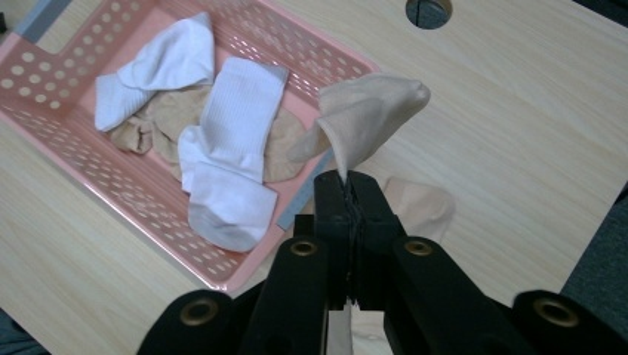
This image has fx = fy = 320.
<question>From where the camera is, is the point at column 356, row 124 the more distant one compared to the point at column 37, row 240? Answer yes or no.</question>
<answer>No.</answer>
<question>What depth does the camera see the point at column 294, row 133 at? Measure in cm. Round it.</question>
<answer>33</answer>
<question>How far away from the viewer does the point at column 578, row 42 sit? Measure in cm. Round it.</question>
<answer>32</answer>
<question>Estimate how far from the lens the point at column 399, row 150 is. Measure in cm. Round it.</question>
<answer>32</answer>
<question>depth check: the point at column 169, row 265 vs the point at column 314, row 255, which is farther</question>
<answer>point at column 169, row 265</answer>
